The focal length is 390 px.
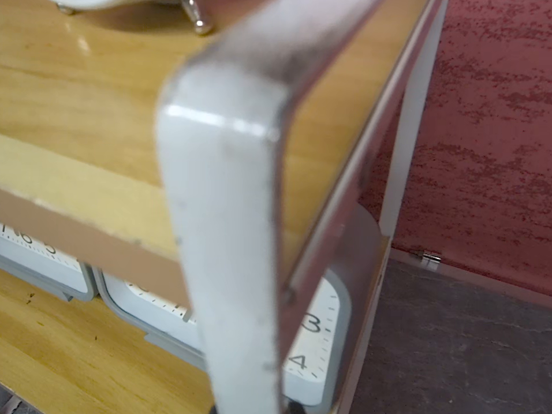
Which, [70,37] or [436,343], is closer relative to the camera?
[70,37]

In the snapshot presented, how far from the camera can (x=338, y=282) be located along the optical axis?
0.147 m

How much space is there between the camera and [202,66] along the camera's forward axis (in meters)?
0.034

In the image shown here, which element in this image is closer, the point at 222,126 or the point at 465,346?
the point at 222,126

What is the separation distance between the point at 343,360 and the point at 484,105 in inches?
12.25

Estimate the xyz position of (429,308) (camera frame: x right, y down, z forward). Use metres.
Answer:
(0.169, 0.105, 0.443)

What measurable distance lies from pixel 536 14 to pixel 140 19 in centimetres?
34.2

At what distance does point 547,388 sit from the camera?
38.2 centimetres

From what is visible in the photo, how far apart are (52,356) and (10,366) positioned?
0.079 ft

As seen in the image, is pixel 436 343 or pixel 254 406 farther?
pixel 436 343

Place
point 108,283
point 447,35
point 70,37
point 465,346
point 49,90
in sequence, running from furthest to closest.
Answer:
point 465,346 > point 447,35 > point 108,283 > point 70,37 > point 49,90

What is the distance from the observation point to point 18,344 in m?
0.232

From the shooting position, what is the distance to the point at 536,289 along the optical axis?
1.601ft

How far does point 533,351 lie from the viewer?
1.339 ft

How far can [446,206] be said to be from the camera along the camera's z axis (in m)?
0.468

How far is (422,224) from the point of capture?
49.5 centimetres

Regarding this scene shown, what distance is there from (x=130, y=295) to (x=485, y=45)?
351 mm

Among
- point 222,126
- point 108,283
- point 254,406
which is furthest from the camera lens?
point 108,283

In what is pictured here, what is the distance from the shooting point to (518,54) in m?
0.350

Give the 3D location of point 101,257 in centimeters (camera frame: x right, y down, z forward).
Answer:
(-2.9, 0.8, 6.2)

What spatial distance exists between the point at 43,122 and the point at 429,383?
401mm

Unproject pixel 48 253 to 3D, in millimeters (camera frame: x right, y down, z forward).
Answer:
(-150, 28, 246)

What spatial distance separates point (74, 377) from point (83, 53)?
0.611 feet
